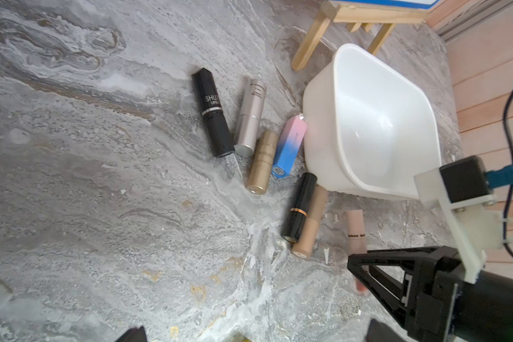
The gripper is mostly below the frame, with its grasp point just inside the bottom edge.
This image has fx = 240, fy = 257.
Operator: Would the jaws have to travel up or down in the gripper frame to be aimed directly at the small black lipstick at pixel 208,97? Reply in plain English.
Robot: The gripper should go up.
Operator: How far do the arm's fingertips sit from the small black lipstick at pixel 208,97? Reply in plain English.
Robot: Looks like 19.0 cm.
